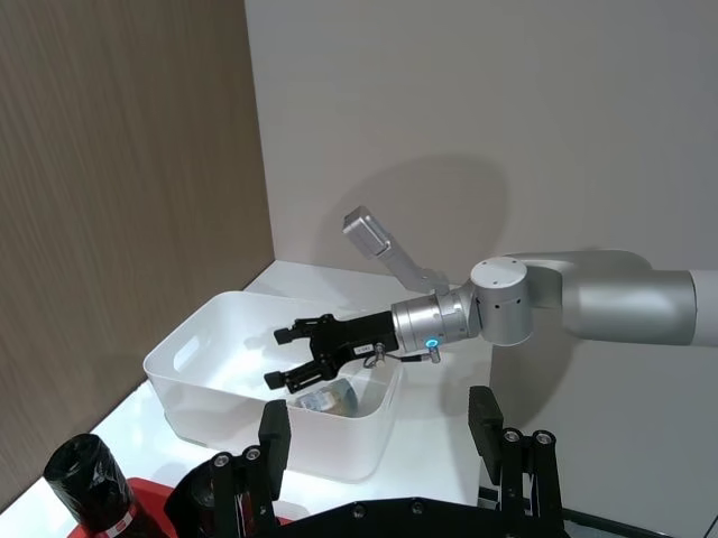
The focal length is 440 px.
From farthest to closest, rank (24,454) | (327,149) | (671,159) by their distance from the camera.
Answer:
(327,149) → (671,159) → (24,454)

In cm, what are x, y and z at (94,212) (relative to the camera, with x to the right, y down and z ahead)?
(-32.1, -6.1, 52.9)

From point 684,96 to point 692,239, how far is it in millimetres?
230

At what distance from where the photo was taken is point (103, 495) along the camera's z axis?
0.347 m

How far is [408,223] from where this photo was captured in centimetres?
84.3

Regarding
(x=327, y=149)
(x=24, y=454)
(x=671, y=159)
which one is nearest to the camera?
(x=24, y=454)

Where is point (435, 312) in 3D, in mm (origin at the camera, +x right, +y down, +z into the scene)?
(78, 51, 461)

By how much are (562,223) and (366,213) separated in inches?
19.03

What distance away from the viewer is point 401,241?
0.869 meters

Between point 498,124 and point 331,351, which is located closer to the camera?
point 331,351

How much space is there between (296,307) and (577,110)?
1.698 feet

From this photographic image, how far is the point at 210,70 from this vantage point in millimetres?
690

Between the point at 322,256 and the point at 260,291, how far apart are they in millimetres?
150

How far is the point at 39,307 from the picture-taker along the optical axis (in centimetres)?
48.1

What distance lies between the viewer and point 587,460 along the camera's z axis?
3.329 feet

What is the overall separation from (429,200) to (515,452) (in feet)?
2.263

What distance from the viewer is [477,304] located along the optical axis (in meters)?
0.453

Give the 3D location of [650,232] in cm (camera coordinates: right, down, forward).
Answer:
(47.8, -5.0, 72.4)

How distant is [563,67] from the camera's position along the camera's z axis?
0.649m

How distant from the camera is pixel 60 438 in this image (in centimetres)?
52.8

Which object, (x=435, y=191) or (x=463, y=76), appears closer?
(x=463, y=76)

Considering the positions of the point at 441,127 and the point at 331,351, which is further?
the point at 441,127

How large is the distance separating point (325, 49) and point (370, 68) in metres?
0.083
